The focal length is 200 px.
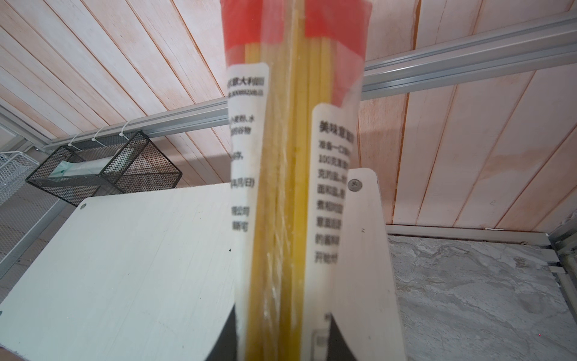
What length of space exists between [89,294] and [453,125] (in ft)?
1.603

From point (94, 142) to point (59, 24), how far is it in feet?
0.739

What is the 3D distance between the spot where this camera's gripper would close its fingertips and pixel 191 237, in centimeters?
15.8

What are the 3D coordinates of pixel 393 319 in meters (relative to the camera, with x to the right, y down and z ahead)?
(0.070, 0.079, 0.121)

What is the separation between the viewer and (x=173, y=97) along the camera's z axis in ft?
1.262

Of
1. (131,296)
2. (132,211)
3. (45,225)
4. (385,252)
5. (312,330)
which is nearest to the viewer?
(312,330)

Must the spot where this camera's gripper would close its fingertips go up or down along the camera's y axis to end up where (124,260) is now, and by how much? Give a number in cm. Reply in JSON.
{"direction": "down", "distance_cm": 4.1}

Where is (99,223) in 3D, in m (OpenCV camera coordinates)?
(-0.271, 0.066, 0.309)

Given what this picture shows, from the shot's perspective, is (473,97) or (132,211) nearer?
(473,97)

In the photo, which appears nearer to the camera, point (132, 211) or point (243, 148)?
point (243, 148)

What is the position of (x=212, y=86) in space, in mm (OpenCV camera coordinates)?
(-112, -147, 348)

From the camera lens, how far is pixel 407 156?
0.324 metres

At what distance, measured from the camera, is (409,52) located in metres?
0.233

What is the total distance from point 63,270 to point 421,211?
0.606 metres

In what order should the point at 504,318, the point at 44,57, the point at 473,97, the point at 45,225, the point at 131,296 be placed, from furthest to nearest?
1. the point at 45,225
2. the point at 44,57
3. the point at 504,318
4. the point at 473,97
5. the point at 131,296

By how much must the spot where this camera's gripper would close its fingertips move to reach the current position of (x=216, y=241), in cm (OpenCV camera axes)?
(-6.2, 0.9, 11.2)

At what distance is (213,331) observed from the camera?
0.158 meters

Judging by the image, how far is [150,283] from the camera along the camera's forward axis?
0.207m

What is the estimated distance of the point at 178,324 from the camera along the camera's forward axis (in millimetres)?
171

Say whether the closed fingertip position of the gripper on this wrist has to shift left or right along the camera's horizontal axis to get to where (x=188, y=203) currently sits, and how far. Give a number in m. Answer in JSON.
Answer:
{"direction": "left", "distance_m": 0.112}

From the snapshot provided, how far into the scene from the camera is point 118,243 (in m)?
0.262

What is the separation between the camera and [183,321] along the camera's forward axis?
0.562 feet

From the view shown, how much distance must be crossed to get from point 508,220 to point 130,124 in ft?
2.486

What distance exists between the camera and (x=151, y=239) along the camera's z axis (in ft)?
0.801

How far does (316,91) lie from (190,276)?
0.642ft

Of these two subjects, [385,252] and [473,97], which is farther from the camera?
[473,97]

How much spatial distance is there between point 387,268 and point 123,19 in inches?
17.47
